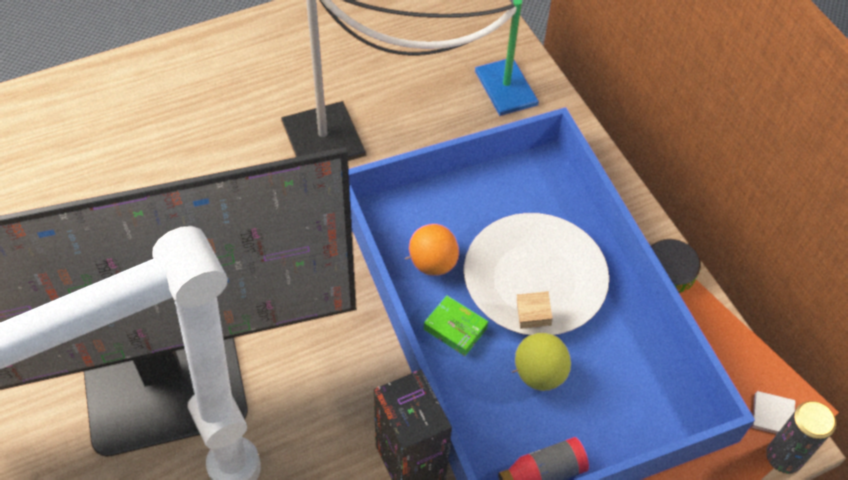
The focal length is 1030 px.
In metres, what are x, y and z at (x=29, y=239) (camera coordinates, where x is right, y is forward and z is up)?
(-0.432, 1.129, 0.001)

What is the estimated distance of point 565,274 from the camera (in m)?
1.611

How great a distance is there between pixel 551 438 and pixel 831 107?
672 mm

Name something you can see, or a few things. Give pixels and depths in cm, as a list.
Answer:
- monitor (259,250): 126.5 cm
- box (411,429): 126.9 cm

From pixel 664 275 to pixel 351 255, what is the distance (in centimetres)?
49.6

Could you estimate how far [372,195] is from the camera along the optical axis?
1.692 m

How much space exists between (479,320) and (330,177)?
1.463 feet

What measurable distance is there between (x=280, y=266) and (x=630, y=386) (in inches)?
21.89

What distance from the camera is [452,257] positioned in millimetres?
1562

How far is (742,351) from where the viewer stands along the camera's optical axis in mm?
1551

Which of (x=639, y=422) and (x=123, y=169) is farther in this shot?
(x=123, y=169)

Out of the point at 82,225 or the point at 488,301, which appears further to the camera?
the point at 488,301

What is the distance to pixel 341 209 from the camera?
1.241m

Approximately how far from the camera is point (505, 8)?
1661 millimetres

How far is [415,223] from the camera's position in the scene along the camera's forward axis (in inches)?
65.45

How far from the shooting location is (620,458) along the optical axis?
1.447 m

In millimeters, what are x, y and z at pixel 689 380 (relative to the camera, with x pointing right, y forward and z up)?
(391, 1518, -207)

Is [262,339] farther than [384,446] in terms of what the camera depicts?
Yes
